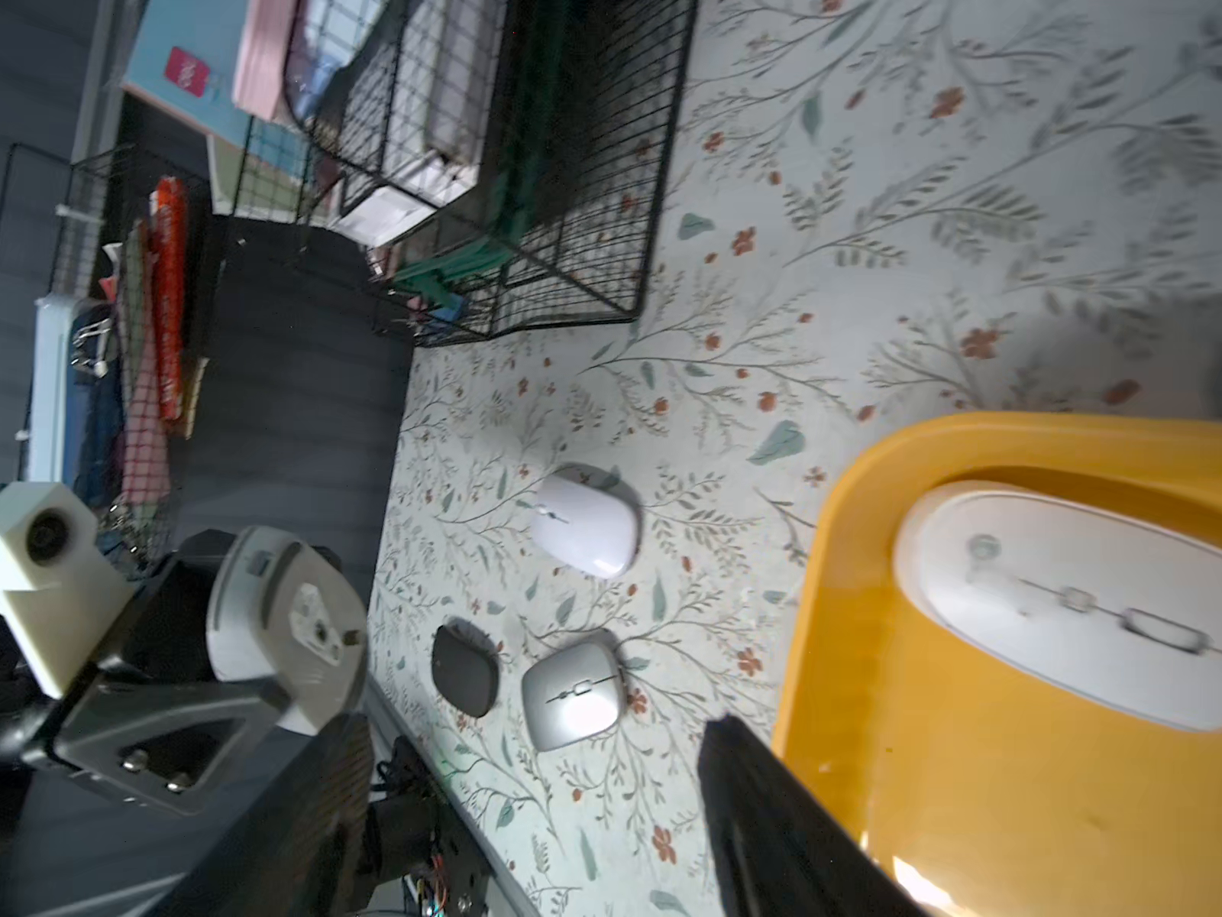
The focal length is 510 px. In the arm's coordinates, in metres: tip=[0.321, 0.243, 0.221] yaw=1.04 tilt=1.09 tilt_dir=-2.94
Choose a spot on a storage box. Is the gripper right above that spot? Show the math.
Storage box: at (1003, 793)
Going straight down, the gripper lands at: (926, 661)
Error right in the picture: about 0.018 m
Error up in the picture: about -0.043 m
Picture right, in the arm's axes = (cos(yaw), sin(yaw)) = (cos(1.04), sin(1.04)) = (0.506, 0.862)
Picture up, in the arm's axes = (-sin(yaw), cos(yaw)) = (-0.862, 0.506)
Move = error right * picture right + error up * picture up = 0.018 * (0.506, 0.862) + (-0.043) * (-0.862, 0.506) = (0.046, -0.006) m
New position = tip + move = (0.321, 0.243) + (0.046, -0.006) = (0.367, 0.237) m
Distance to move = sqrt(0.046^2 + (-0.006)^2) = 0.046 m
Lined up (within 0.02 m)? 0.046 >= 0.02, so no
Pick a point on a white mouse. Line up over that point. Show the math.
White mouse: at (1090, 604)
Going straight down, the gripper lands at: (926, 661)
Error right in the picture: about 0.056 m
Error up in the picture: about 0.023 m
Picture right, in the arm's axes = (cos(yaw), sin(yaw)) = (cos(1.04), sin(1.04)) = (0.506, 0.862)
Picture up, in the arm's axes = (-sin(yaw), cos(yaw)) = (-0.862, 0.506)
Move = error right * picture right + error up * picture up = 0.056 * (0.506, 0.862) + 0.023 * (-0.862, 0.506) = (0.009, 0.060) m
New position = tip + move = (0.321, 0.243) + (0.009, 0.060) = (0.330, 0.303) m
Distance to move = sqrt(0.009^2 + 0.060^2) = 0.061 m
Lined up before the move (within 0.02 m)? 0.061 >= 0.02, so no
